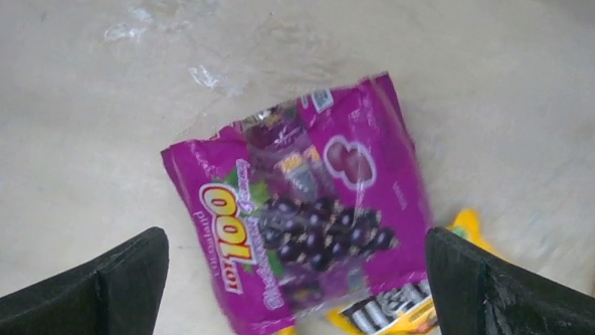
[INFO] width of the purple bag near <300, 185> in scene (inches): 5.6
[INFO] farther from viewpoint the purple bag near <300, 185> vs the large orange-yellow candy bag near <391, 318>: large orange-yellow candy bag
[INFO] Euclidean the purple bag near <300, 185>–the large orange-yellow candy bag near <391, 318> (inches): 4.7
